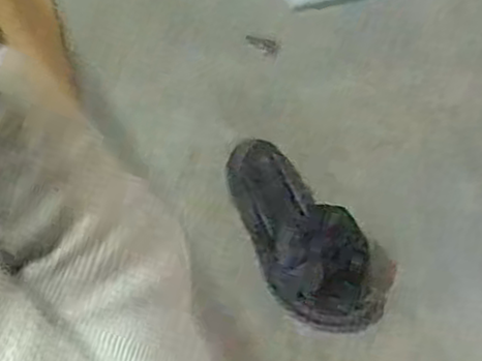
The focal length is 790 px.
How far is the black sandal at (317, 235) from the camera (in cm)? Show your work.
Endpoints: (237, 143), (365, 329)
Real size ≈ 25.4 cm
Apparent size = sqrt((365 - 237)^2 + (329 - 143)^2) = 226 px
Distance from the camera = focal length * real size / apparent size = 790 * 25.4 / 226 = 88.8 cm
